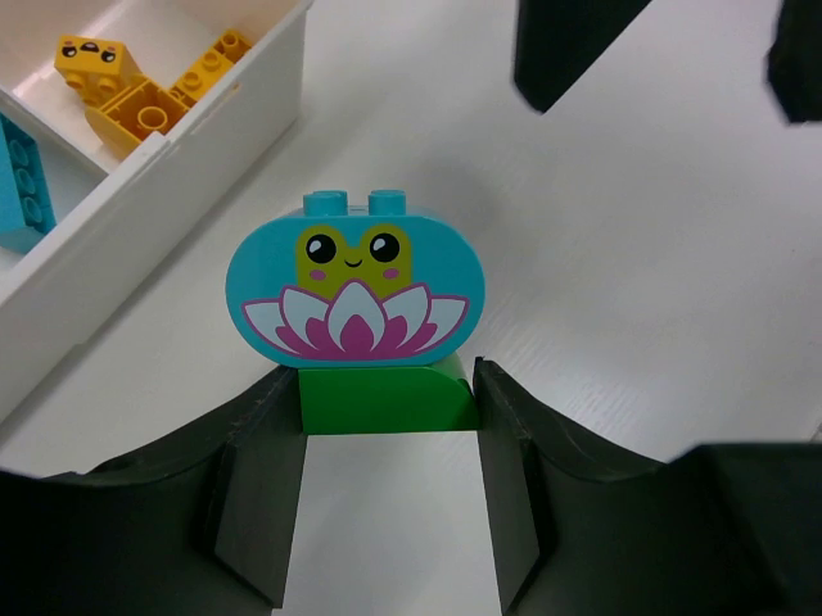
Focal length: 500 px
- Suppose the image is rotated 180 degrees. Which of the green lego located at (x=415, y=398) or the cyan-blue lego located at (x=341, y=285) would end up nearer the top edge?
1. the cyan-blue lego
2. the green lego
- 2
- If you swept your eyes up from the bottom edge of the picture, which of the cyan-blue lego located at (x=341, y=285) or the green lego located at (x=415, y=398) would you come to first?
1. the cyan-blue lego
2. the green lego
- 2
